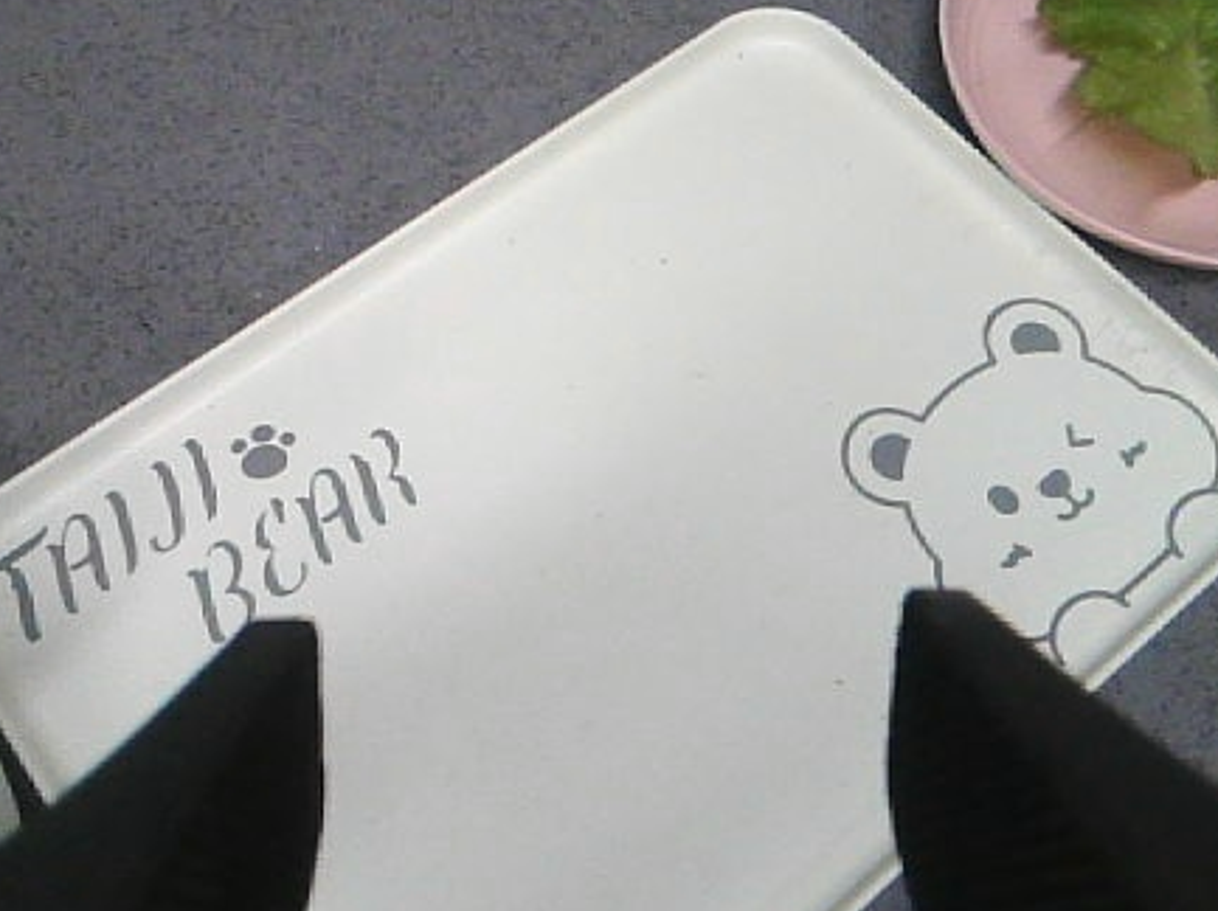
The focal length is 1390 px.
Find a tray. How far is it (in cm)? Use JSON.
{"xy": [603, 462], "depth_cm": 46.5}
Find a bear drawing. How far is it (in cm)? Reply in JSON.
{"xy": [1053, 476], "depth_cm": 46.4}
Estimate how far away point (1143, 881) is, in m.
0.075
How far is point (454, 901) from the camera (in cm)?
40.0
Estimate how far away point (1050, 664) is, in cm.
10.3
